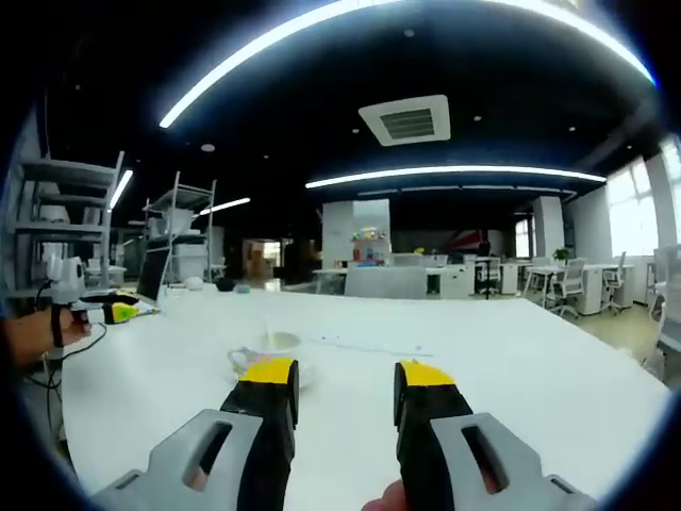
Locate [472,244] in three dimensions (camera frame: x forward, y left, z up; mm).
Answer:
(4826, -3070, 320)

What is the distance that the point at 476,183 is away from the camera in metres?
4.260

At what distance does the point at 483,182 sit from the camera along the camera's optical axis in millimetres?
4139

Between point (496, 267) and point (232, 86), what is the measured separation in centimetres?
577.4

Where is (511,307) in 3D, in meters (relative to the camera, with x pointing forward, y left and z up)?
(0.702, -0.656, -0.197)

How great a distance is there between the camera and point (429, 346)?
0.453 metres

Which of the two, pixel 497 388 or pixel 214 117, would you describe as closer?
pixel 497 388

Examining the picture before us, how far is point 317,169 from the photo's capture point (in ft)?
12.587

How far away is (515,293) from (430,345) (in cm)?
533.1

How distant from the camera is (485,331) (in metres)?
0.492

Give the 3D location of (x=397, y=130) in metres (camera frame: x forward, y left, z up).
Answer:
(2.314, -0.609, 1.506)

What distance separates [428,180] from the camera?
4.416 meters

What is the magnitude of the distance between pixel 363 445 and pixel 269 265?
548.9 centimetres

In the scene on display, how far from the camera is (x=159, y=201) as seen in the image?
87.53 inches

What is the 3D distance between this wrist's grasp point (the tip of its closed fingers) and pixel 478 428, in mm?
85

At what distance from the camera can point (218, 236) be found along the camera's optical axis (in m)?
5.024

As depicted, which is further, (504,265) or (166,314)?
(504,265)

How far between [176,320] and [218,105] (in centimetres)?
245.9

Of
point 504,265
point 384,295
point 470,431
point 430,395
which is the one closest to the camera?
point 470,431

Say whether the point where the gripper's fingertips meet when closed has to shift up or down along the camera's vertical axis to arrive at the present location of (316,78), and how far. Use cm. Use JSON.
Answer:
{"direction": "up", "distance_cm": 177.1}

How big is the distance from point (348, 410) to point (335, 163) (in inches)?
150.46

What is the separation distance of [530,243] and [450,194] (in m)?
2.508

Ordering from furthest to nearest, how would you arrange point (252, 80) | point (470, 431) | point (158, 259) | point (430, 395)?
point (252, 80) → point (158, 259) → point (430, 395) → point (470, 431)

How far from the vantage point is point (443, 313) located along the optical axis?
735 millimetres

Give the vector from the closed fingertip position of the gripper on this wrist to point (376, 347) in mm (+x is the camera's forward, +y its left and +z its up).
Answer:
(341, -56, -144)

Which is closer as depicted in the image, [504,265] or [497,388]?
[497,388]

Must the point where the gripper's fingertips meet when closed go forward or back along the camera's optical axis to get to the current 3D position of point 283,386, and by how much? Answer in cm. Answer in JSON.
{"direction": "back", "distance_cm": 5.3}
